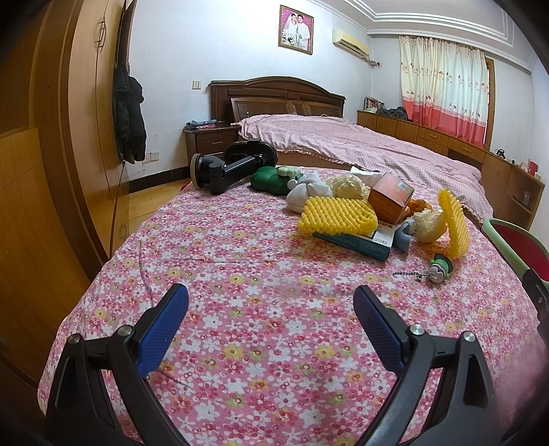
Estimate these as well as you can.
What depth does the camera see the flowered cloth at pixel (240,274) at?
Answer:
17.3 cm
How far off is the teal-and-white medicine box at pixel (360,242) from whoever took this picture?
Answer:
19.4 cm
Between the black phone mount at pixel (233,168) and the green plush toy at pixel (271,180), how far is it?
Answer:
6.0 cm
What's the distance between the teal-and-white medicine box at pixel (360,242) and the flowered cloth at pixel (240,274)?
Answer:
11.8 cm
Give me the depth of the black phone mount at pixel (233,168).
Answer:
30.9 cm
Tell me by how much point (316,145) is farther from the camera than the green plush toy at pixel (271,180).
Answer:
86.7 cm
